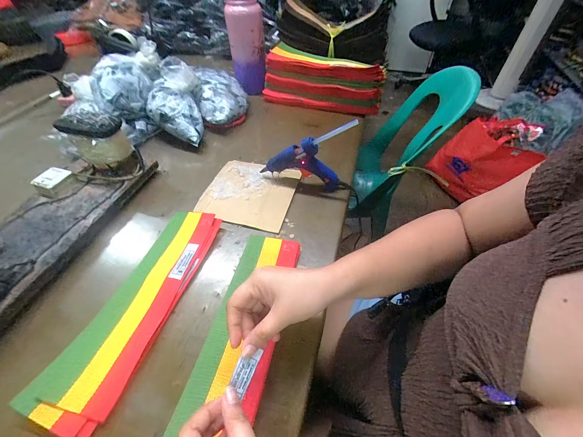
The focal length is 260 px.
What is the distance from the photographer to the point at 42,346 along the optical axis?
31.5 centimetres

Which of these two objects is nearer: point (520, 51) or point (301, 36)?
point (301, 36)

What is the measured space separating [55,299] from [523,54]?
2092 millimetres

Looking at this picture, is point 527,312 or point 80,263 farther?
point 80,263

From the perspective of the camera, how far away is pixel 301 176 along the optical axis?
19.40 inches

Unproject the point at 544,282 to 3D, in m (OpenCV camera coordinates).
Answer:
(0.162, 0.041, 0.166)

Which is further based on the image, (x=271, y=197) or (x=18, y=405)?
(x=271, y=197)

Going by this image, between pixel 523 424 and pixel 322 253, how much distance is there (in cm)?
28.1

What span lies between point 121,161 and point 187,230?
0.194 metres

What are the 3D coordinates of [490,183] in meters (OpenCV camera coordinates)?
(1.022, -0.178, 1.326)

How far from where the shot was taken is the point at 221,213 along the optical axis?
0.442m

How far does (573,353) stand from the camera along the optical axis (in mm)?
145

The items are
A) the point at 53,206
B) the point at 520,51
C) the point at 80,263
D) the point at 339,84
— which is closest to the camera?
the point at 80,263

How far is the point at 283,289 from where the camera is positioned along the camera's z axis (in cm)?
26.0

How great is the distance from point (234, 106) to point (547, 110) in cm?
150.8

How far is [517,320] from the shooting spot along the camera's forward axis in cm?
17.1

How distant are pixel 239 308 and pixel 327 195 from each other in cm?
29.2

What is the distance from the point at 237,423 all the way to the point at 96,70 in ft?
2.311

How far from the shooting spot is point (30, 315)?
0.327 meters

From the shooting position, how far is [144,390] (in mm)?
284

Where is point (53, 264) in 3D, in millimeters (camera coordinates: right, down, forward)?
(-337, 65, 365)

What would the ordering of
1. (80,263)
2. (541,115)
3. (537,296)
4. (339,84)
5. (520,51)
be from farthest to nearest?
(520,51), (541,115), (339,84), (80,263), (537,296)

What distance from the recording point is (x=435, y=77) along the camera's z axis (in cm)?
75.4
